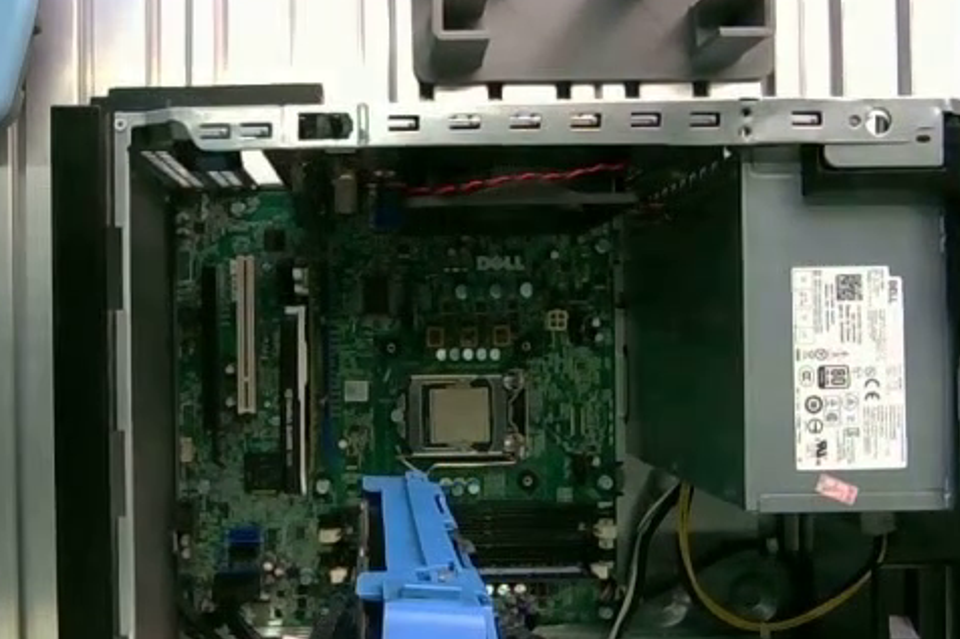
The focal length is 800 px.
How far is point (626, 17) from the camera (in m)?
0.451
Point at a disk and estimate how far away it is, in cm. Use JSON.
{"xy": [422, 615], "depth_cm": 13.3}
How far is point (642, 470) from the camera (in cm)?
45.4
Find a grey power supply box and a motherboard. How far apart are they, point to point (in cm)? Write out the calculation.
Grey power supply box: at (785, 355), depth ≈ 30.2 cm
Motherboard: at (394, 347), depth ≈ 44.2 cm
Difference in the image plane ≈ 14.6 cm
Depth difference = 44.2 − 30.2 = 14.0 cm
Straight-line distance = √(difference in the image plane² + depth difference²) = √(14.6² + 14.0²) = 20.2 cm
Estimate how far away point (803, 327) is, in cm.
30.2
